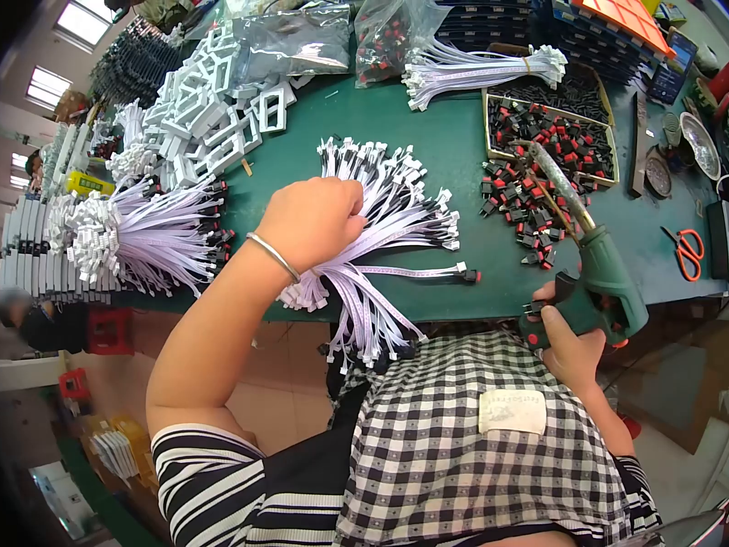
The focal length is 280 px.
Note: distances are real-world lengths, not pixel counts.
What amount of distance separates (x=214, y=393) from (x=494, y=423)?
0.230 meters

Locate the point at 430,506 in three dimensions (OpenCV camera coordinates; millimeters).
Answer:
(38, 146, 125)

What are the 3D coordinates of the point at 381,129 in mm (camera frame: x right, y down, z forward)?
(20, -190, 334)

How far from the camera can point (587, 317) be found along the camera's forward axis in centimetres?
17.5

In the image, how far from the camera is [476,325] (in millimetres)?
352

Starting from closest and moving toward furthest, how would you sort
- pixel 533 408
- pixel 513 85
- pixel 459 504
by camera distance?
pixel 459 504
pixel 533 408
pixel 513 85

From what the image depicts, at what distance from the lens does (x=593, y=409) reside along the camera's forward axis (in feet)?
0.628

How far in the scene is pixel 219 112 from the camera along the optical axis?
1.110 ft

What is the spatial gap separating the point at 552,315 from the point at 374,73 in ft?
1.218

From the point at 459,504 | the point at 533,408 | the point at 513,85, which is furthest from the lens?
the point at 513,85

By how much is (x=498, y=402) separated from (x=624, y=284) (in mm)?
134

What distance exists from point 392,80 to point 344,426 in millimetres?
418

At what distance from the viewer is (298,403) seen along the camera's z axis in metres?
1.197

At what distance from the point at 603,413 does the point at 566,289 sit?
0.165 meters

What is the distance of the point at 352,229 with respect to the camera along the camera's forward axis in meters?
0.262

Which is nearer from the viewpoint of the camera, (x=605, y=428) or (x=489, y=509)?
(x=489, y=509)

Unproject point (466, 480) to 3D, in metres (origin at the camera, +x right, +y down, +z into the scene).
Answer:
(0.064, 0.136, 0.137)

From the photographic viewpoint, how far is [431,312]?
0.307m

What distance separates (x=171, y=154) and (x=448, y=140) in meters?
0.448

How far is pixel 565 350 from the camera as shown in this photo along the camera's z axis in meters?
0.194

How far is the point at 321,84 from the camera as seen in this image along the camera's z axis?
1.182 feet

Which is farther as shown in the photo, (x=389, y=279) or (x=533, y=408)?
(x=389, y=279)

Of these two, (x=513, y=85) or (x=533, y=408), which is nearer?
(x=533, y=408)
